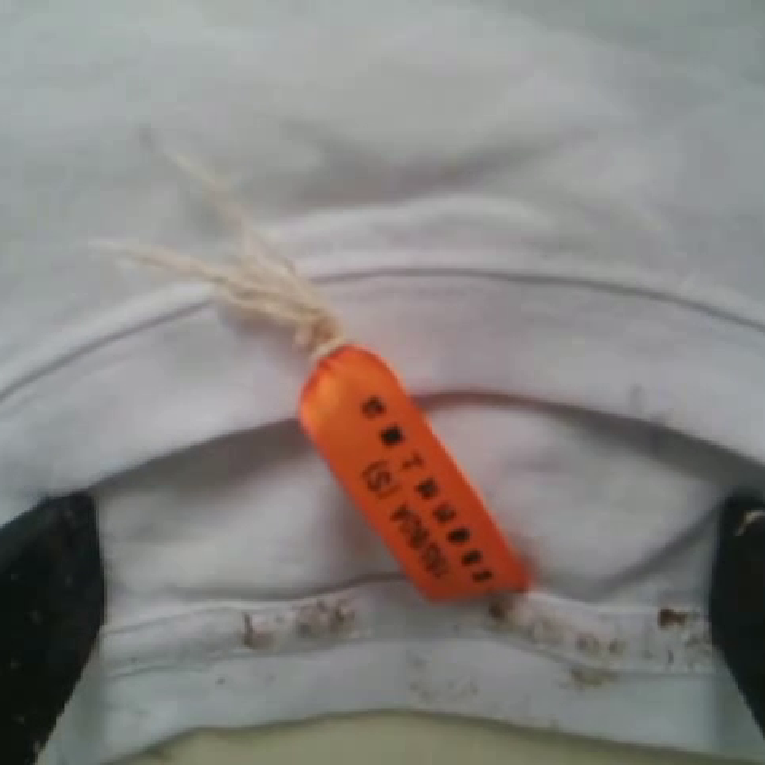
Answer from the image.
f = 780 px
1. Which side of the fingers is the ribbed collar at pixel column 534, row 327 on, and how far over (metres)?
right by 0.016m
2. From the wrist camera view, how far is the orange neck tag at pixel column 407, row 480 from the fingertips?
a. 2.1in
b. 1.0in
b.
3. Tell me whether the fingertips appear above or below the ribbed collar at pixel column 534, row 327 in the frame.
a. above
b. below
b.
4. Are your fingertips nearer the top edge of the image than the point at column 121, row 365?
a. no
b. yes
a.
